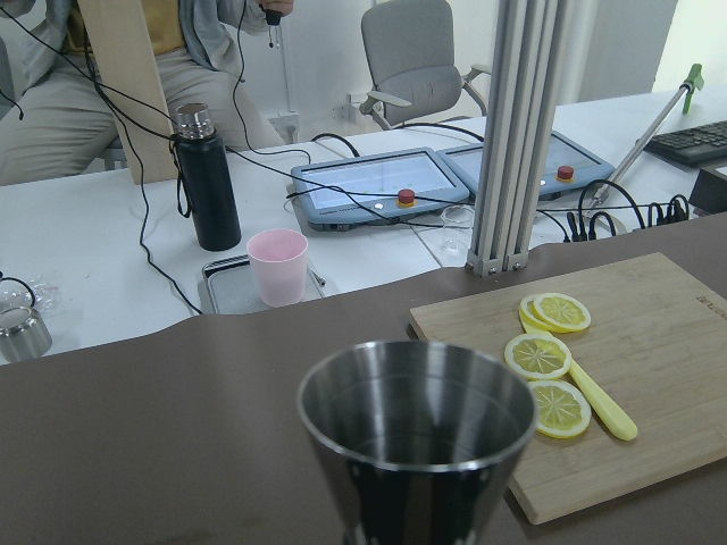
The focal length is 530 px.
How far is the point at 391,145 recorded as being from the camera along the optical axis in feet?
3.936

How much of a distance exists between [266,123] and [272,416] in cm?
101.3

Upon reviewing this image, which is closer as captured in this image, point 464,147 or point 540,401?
point 540,401

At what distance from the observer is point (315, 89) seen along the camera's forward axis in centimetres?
244.4

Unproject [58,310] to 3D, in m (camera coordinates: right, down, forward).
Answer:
(-0.435, 0.050, 0.750)

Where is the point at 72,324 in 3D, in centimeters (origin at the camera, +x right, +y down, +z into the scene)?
(-40.1, 6.7, 72.5)

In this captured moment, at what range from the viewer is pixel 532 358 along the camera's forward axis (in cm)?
48.8

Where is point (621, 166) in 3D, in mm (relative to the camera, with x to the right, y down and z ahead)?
(497, -211, 1017)

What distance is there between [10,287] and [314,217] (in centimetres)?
47.0

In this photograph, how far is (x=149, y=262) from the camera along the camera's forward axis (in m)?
0.843

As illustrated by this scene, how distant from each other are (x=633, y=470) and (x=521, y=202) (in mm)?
290

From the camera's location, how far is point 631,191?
3.312ft

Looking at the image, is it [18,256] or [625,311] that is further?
[18,256]

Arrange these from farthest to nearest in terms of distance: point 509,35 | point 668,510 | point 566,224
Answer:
point 566,224, point 509,35, point 668,510

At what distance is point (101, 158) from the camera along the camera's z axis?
4.324 ft

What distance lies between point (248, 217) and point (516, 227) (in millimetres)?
524

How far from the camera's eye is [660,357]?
49.9cm

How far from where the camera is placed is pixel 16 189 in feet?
3.468

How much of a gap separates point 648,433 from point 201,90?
1234 millimetres

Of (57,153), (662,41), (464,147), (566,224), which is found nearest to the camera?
(566,224)

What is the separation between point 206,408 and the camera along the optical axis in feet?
1.567

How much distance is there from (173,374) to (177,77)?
104.1 cm

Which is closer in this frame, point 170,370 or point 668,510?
point 668,510
